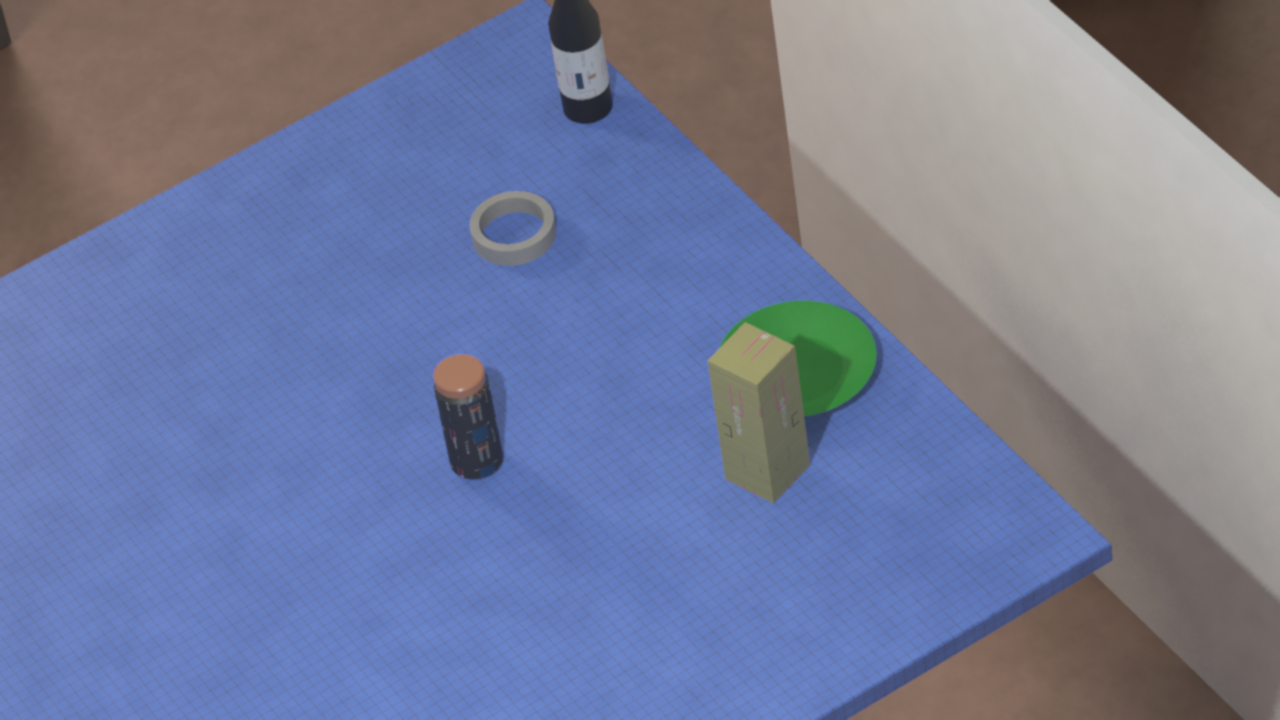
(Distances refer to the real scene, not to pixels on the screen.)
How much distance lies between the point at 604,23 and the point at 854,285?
2.555 feet

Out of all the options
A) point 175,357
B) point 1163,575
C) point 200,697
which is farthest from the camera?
point 1163,575

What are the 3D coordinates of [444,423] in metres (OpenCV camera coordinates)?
(-0.214, 0.069, 5.298)

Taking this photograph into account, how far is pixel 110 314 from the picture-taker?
18.366 ft

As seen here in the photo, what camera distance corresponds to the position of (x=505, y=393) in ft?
17.847

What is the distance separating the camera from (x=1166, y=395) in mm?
5701

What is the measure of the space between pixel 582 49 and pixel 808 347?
1.577 ft

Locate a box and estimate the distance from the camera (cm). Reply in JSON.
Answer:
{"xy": [759, 412], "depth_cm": 517.5}

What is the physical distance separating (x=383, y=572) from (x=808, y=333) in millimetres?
561

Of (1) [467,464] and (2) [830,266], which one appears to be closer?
(1) [467,464]

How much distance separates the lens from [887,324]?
20.838ft

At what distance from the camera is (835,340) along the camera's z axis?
17.810ft

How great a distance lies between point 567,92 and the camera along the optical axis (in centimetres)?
569.9

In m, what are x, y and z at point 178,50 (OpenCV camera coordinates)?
(-0.670, -0.449, 7.038)

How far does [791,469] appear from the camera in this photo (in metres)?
5.280

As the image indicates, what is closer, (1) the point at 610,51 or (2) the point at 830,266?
(2) the point at 830,266

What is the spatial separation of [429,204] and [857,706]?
920mm

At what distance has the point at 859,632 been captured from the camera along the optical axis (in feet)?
16.865
